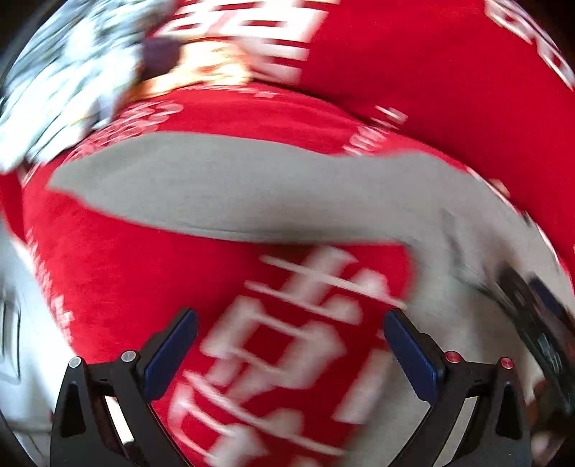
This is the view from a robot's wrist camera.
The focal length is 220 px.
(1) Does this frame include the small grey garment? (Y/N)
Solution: Y
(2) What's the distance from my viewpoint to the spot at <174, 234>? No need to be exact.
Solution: approx. 160 millimetres
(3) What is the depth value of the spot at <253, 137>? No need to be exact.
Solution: approx. 227 millimetres
